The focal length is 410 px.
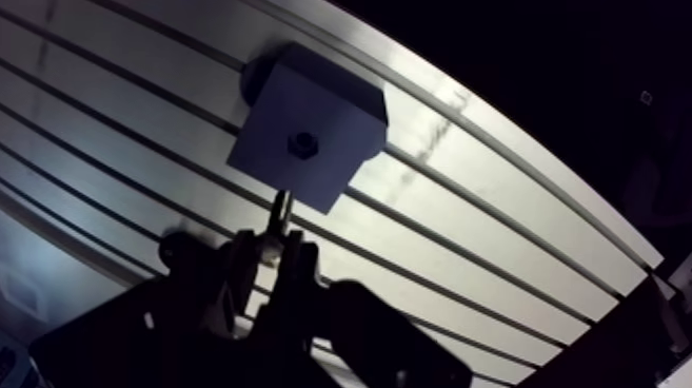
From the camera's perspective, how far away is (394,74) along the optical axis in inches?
11.49

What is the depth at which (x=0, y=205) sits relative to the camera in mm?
354

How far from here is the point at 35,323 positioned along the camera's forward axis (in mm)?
464

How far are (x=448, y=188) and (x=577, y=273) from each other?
0.19 m

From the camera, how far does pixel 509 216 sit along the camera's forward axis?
13.66 inches

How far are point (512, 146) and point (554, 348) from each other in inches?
12.00

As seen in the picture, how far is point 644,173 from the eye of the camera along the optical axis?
76.3cm

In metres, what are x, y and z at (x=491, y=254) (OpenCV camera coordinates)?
(0.139, 0.057, 0.365)

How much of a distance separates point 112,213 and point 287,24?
0.861 feet

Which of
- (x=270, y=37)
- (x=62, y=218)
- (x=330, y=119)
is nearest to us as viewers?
(x=330, y=119)

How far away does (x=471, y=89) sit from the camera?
0.29 meters

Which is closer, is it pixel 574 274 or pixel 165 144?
pixel 165 144

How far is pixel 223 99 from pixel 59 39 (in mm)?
173

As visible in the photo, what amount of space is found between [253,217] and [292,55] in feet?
0.54

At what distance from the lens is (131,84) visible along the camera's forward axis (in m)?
0.29

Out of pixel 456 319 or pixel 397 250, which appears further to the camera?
pixel 456 319

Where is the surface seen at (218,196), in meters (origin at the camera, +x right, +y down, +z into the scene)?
(-0.113, 0.002, 0.346)

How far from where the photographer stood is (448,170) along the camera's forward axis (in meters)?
0.32

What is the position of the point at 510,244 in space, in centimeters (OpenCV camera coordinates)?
(15.6, 4.7, 35.8)

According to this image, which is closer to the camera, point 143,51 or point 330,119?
point 330,119

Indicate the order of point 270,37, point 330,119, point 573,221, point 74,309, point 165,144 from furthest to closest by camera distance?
point 74,309 → point 573,221 → point 165,144 → point 270,37 → point 330,119

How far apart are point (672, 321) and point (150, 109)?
2030mm

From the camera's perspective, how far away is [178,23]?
0.876 ft
